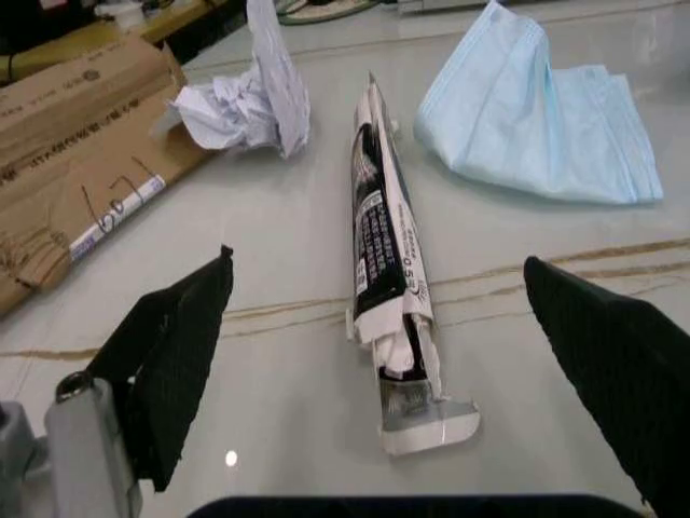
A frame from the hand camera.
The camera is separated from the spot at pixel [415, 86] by 32.5 cm.
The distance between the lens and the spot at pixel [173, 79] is 31.1 cm.
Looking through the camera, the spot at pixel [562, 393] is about 12.8 cm away.
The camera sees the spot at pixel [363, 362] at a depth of 15.2 cm.
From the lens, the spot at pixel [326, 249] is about 20.4 cm away.
